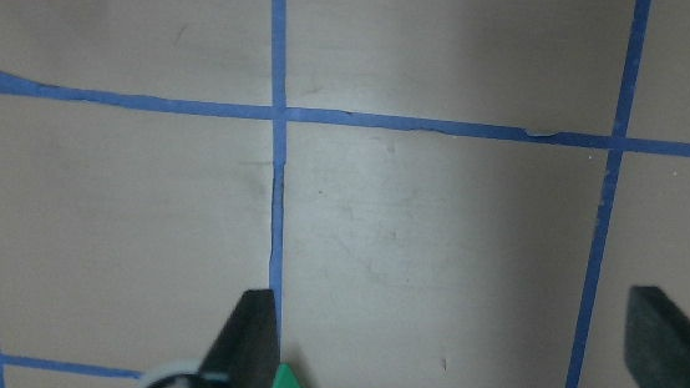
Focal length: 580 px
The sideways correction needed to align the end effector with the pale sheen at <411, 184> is 1.6 cm left.
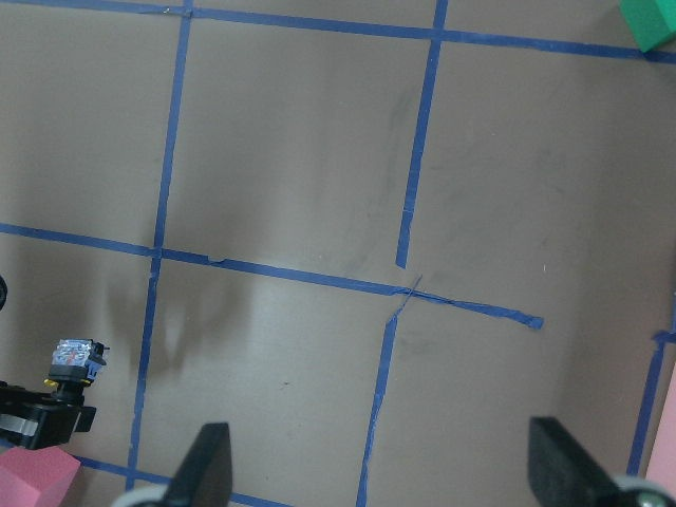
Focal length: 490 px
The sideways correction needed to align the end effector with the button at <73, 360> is 22.1 cm left.
